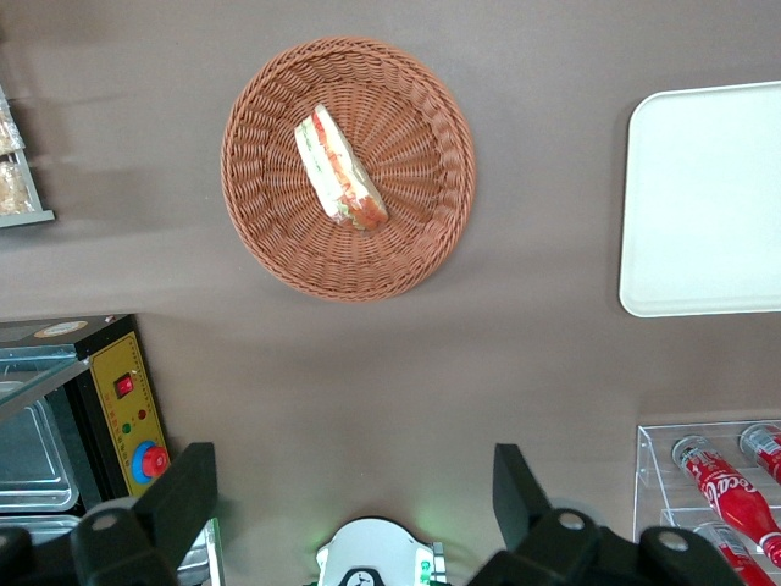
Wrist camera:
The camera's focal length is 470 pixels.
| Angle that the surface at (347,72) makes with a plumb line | 30° |
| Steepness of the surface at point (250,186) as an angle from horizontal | 59° |
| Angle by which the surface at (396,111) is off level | 1° |
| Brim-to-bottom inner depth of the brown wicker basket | 47 millimetres |
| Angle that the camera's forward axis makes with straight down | 17° |
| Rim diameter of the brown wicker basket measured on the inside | 276 millimetres |
